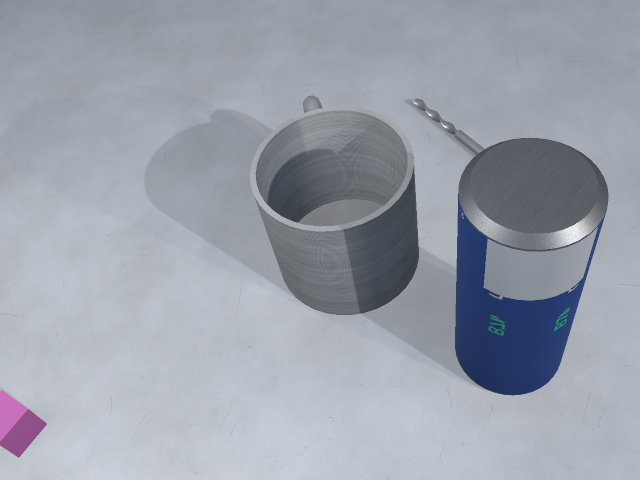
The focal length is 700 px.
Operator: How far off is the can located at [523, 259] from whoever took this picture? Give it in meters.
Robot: 0.25
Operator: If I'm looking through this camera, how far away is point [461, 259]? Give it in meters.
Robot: 0.28
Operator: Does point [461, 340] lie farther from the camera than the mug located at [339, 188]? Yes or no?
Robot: no
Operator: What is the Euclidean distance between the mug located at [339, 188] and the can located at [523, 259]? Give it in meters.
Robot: 0.19
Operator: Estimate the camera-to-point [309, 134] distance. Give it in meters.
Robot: 0.38
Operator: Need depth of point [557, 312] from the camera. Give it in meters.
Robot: 0.28
